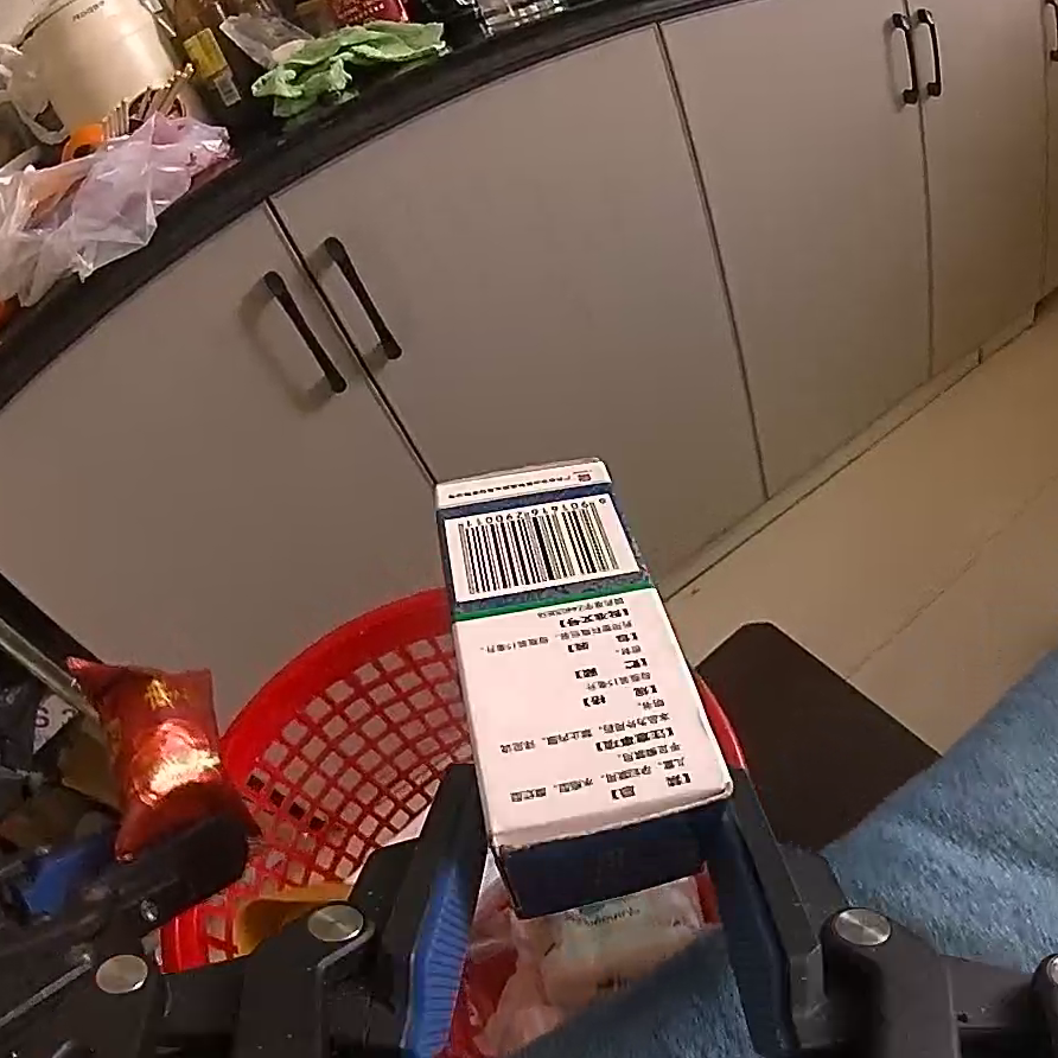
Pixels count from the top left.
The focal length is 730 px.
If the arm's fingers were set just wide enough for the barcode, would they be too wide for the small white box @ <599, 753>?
no

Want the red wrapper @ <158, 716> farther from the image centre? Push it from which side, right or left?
right

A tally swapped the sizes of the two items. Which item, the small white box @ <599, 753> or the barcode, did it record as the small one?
the small white box

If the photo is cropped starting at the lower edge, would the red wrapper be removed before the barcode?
yes

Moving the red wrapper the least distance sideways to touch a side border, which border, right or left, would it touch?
left

